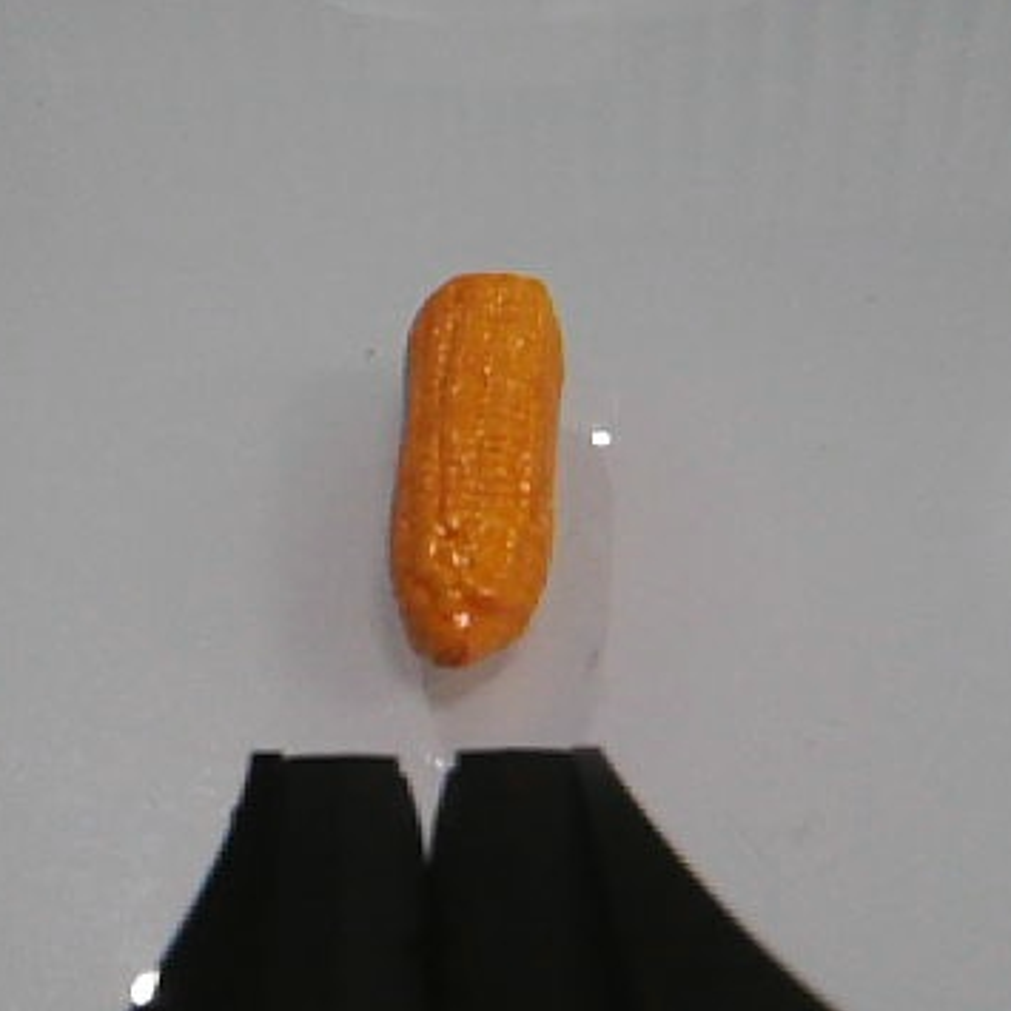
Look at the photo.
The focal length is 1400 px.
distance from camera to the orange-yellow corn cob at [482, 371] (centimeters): 35
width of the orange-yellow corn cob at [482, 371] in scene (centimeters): 4
